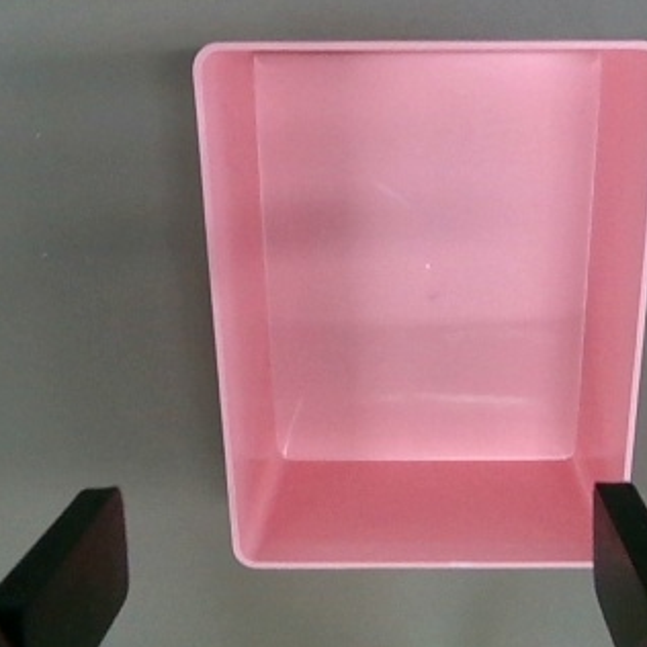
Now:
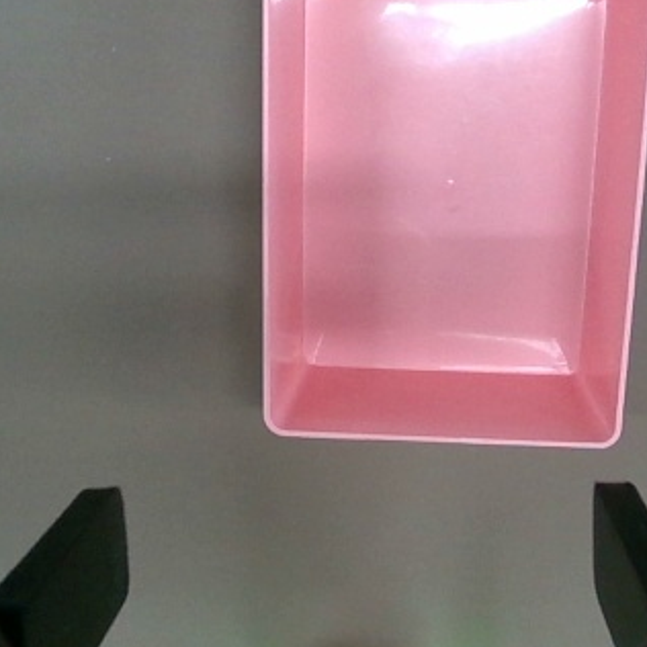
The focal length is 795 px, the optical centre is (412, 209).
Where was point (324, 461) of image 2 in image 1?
hidden
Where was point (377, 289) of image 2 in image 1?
[353, 380]
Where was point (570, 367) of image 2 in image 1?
[567, 450]
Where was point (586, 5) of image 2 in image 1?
[577, 69]
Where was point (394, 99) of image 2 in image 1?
[360, 180]
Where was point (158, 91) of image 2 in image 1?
[93, 180]
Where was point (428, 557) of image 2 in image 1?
[421, 637]
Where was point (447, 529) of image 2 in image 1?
[439, 610]
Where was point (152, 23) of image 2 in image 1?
[78, 106]
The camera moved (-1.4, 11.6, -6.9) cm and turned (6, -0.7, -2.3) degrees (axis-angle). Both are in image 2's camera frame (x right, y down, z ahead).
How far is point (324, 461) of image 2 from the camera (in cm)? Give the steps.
Match in image 1: hidden, so can't triangulate
Depth ≈ 64.7 cm
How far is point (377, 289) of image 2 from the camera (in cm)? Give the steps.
Match in image 1: (353, 380)
Lens distortion: small
Corrected for the turn = (353, 380) rotated by (-6, 0.7, 2.3) degrees = (353, 467)
Disparity in y = 467 − 289 = 178 px
Pixels from centre = 467 − 209 = 258 px
Depth = (focal length × move down − pixels from centre × move ahead) ÷ disparity = (795 × 11.6 − 258 × (-6.9)) ÷ 178 = (9222 − (-1780.2)) ÷ 178 = 11002.2 ÷ 178 = 61.8 cm
